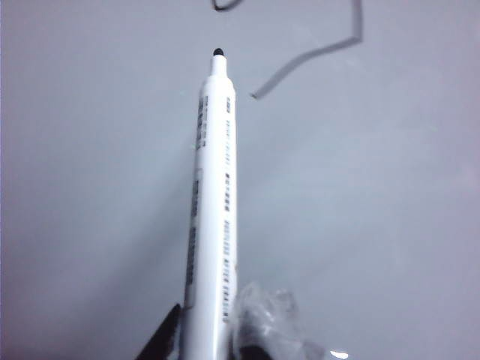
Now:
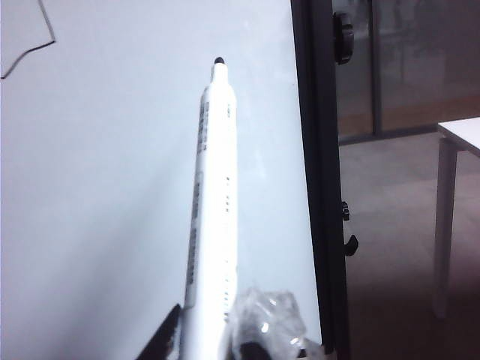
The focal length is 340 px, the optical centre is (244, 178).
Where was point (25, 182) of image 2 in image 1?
[251, 229]
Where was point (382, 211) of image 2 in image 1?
out of view
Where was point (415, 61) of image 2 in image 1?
out of view
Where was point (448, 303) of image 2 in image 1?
out of view
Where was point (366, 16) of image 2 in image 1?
out of view
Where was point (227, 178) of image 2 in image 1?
moved
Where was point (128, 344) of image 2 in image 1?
out of view
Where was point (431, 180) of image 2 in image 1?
out of view
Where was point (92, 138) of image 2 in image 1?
[363, 186]
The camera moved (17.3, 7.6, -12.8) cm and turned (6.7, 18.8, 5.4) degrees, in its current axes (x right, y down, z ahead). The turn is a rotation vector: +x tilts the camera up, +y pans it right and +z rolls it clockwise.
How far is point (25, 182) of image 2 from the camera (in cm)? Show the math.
Match in image 1: (251, 229)
Lens distortion: small
Corrected for the turn = (251, 229) rotated by (-6.7, -18.8, -5.4) degrees = (142, 279)
Shift in x = 142 - 25 = 117 px
Pixels from centre = 142 - 244 = -102 px
Depth = (focal length × move right - pixels from centre × move ahead) / shift = (340 × 17.3 - (-102) × (-12.8)) / 117 = (5882 - 1305.6) / 117 = 4576.4 / 117 = 39.1 cm
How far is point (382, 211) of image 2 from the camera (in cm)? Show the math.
Match in image 1: out of view, so can't triangulate
Depth by eye ≈ 210.3 cm
